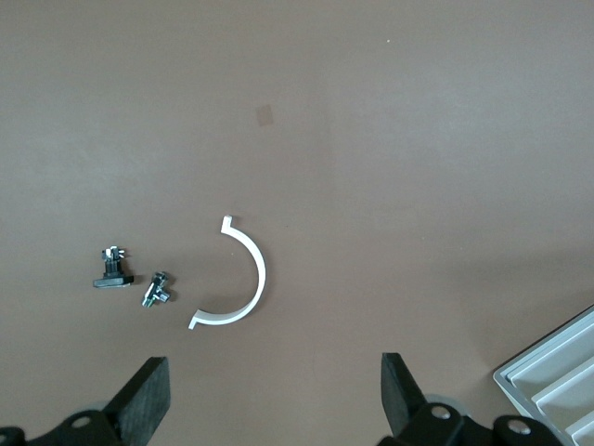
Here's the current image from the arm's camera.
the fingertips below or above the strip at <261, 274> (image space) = below
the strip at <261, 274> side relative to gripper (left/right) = left
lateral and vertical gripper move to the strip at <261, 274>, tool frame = left 5.2 cm, then down 4.9 cm
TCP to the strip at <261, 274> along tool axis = 40.5 cm
